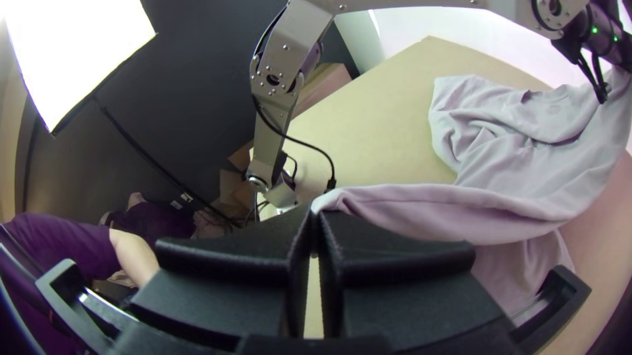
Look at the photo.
Of the two, the surface at (x=178, y=73) and the surface at (x=469, y=177), which is closest to the camera?
Options: the surface at (x=178, y=73) | the surface at (x=469, y=177)

the surface at (x=469, y=177)

Of the two, the surface at (x=293, y=155) and the surface at (x=200, y=190), which is closest to the camera?
Options: the surface at (x=200, y=190) | the surface at (x=293, y=155)

the surface at (x=293, y=155)

Of the two, the surface at (x=170, y=170) and the surface at (x=225, y=37), which is closest to the camera?
Options: the surface at (x=225, y=37) | the surface at (x=170, y=170)

the surface at (x=225, y=37)

How far is the surface at (x=200, y=190) to the surface at (x=469, y=177)?
Options: 4.23 metres | 1.96 metres

1.96 metres

what is distance between the surface at (x=126, y=219) and the surface at (x=293, y=155)
Options: 1.80 metres | 1.07 metres | 5.08 metres | 3.02 metres

1.80 metres

camera to the surface at (x=126, y=219) distance pls
Options: 3.82 metres | 0.80 metres | 2.27 metres | 1.34 metres

1.34 metres

